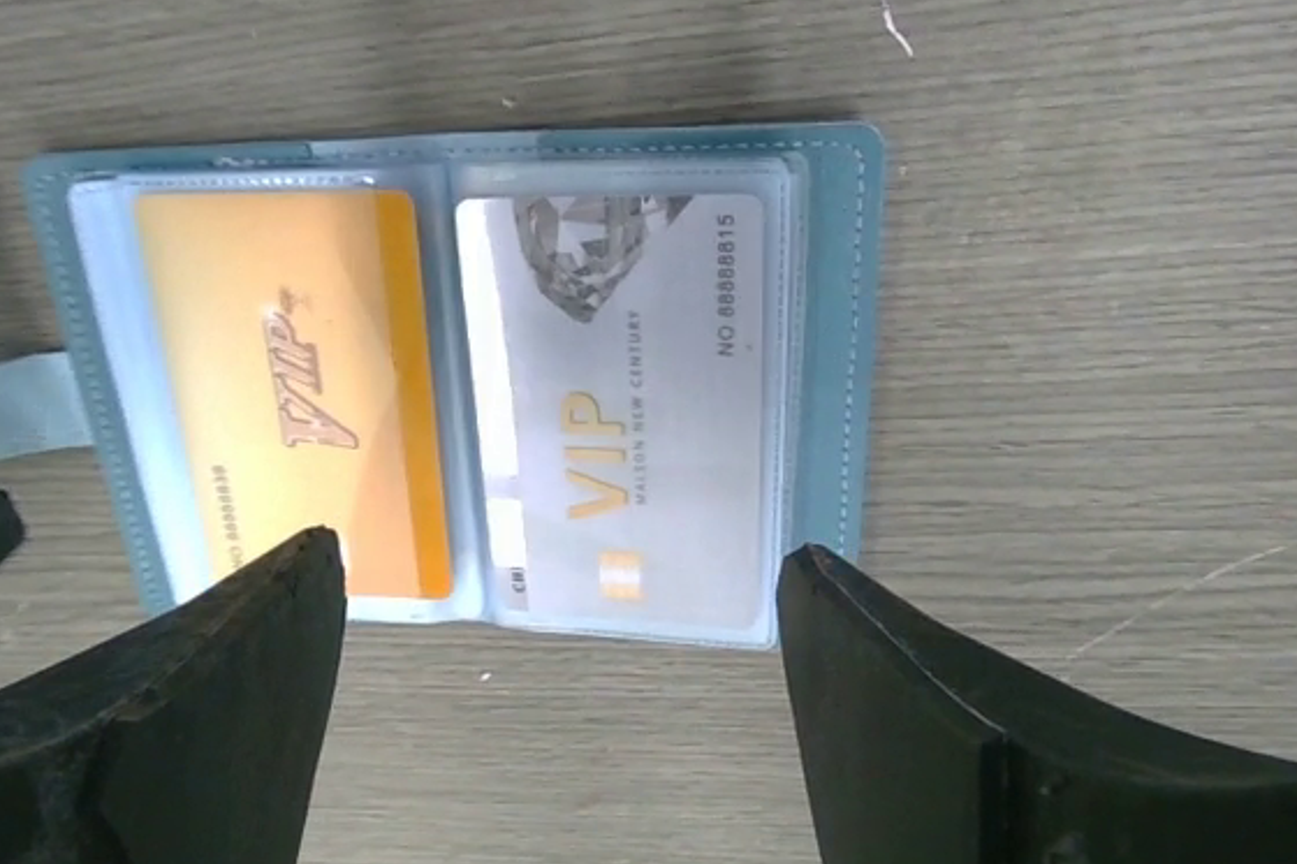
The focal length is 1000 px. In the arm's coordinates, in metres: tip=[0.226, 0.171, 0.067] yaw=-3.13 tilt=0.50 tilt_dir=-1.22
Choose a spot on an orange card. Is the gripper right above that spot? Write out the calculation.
Orange card: pixel (283, 272)
Where the gripper would land: (606, 446)
Error right in the picture ≈ -0.062 m
Error up in the picture ≈ 0.031 m
Picture right, in the arm's axes = (cos(yaw), sin(yaw)) = (cos(-3.13), sin(-3.13)) = (-1.000, -0.012)
Picture up, in the arm's axes = (-sin(yaw), cos(yaw)) = (0.012, -1.000)
Move = error right · picture right + error up · picture up = -0.062 · (-1.000, -0.012) + 0.031 · (0.012, -1.000) = (0.062, -0.030) m
New position = tip + move = (0.226, 0.171) + (0.062, -0.030) = (0.288, 0.141) m
Length of the move = √(0.062² + (-0.030)²) = 0.069 m
Lined up (within 0.02 m)? 0.069 ≥ 0.02, so no
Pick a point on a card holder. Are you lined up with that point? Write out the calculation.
Card holder: pixel (489, 350)
Where the gripper would land: (606, 446)
Error right in the picture ≈ -0.023 m
Error up in the picture ≈ 0.017 m
Picture right, in the arm's axes = (cos(yaw), sin(yaw)) = (cos(-3.13), sin(-3.13)) = (-1.000, -0.012)
Picture up, in the arm's axes = (-sin(yaw), cos(yaw)) = (0.012, -1.000)
Move = error right · picture right + error up · picture up = -0.023 · (-1.000, -0.012) + 0.017 · (0.012, -1.000) = (0.023, -0.017) m
New position = tip + move = (0.226, 0.171) + (0.023, -0.017) = (0.249, 0.154) m
Length of the move = √(0.023² + (-0.017)²) = 0.029 m
Lined up (within 0.02 m)? 0.029 ≥ 0.02, so no
